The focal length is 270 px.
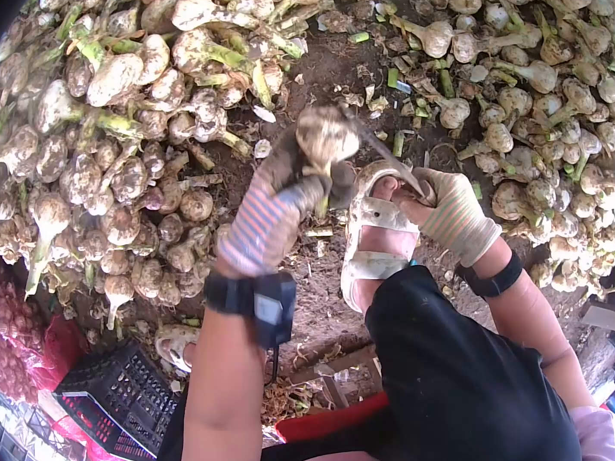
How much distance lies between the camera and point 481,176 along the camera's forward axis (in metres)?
0.358

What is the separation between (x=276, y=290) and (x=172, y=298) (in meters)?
0.279

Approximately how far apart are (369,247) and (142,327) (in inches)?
21.88

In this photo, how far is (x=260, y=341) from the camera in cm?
23.1

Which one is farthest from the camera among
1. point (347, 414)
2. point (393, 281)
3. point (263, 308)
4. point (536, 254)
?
point (536, 254)

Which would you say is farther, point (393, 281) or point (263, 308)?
point (393, 281)

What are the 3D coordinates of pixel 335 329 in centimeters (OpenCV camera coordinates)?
(5.2, 19.4, 49.2)

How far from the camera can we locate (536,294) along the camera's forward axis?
204 mm

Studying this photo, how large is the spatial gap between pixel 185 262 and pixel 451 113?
1.457 ft

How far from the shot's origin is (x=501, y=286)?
215 mm

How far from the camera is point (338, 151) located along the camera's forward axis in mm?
192

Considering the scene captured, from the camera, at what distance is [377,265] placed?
329 millimetres

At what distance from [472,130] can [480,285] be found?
0.810 feet

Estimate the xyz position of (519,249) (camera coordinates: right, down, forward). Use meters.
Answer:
(0.421, 0.034, 0.405)

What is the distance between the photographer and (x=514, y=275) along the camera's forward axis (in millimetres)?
211

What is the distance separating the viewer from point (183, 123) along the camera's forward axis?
0.995 feet

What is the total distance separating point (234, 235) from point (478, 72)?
39.8 cm

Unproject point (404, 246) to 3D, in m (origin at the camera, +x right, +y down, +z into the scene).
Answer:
(0.140, 0.022, 0.365)

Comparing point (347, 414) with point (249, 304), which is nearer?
point (249, 304)

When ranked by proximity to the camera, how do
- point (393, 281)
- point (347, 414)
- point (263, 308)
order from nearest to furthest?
point (263, 308)
point (393, 281)
point (347, 414)

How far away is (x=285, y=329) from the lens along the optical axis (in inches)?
8.56

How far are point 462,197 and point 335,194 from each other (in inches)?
5.07

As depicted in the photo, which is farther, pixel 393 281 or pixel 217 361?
pixel 393 281
